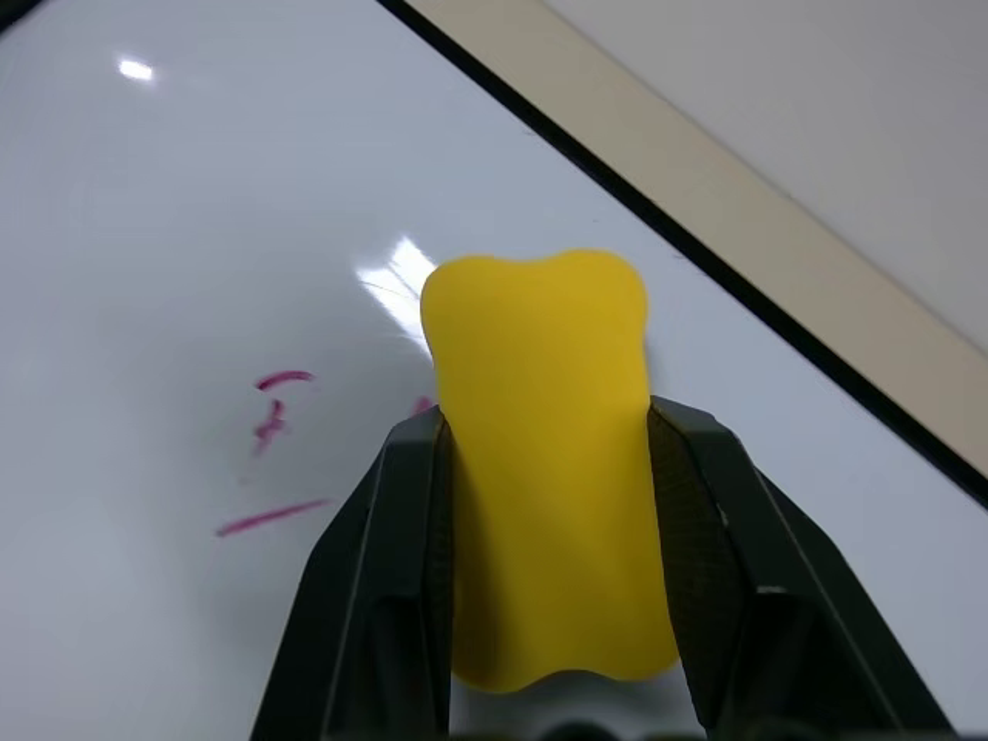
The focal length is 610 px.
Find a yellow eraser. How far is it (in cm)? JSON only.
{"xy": [536, 340], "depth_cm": 9.5}
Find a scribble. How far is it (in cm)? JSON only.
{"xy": [249, 524], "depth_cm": 11.5}
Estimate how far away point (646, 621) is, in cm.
8.6
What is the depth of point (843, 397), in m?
0.119
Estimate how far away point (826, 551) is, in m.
0.065
